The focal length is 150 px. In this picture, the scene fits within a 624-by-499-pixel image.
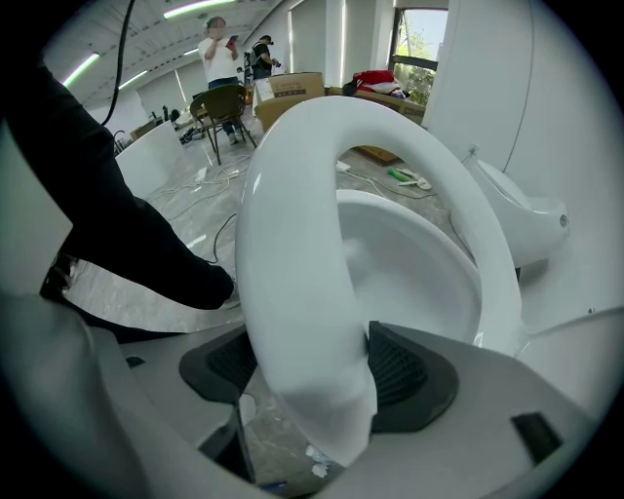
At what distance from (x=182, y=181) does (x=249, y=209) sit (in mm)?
1770

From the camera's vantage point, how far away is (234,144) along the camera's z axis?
141.2cm

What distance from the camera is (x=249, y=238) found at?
0.216 ft

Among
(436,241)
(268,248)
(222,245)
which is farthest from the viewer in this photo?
(222,245)

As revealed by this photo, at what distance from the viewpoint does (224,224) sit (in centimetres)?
80.6

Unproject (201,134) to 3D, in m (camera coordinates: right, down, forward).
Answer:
(-2.009, -2.131, 1.860)

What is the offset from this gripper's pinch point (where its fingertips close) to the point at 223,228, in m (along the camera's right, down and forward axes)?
(-0.516, -0.193, 0.683)

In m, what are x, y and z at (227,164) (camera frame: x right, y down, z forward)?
(-0.802, -0.838, 1.163)

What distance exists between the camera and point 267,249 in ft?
0.216

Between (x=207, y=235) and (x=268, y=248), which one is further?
(x=207, y=235)

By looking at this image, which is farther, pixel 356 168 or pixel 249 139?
pixel 249 139

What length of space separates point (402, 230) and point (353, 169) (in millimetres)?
1016

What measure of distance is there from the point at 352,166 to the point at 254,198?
1.277 metres

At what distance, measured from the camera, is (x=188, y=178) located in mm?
1114

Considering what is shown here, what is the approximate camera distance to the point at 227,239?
75.1 centimetres

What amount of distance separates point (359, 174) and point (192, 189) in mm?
1404

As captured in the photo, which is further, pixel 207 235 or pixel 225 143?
pixel 225 143

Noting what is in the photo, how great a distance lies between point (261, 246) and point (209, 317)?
29.32 inches

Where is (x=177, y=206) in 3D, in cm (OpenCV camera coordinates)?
(-110.2, -37.9, 93.1)

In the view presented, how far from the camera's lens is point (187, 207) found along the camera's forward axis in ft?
3.005

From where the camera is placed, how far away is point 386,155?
3.337 ft

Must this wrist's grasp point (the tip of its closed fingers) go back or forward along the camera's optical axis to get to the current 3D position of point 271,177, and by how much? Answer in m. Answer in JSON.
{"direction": "back", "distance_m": 0.036}

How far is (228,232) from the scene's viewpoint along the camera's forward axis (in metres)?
0.773

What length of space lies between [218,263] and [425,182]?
1546 millimetres

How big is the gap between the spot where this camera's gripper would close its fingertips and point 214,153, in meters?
2.078

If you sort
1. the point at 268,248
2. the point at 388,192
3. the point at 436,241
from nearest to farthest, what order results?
the point at 268,248
the point at 436,241
the point at 388,192

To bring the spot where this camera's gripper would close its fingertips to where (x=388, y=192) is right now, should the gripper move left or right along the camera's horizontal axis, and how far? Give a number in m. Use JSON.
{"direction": "right", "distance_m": 0.543}
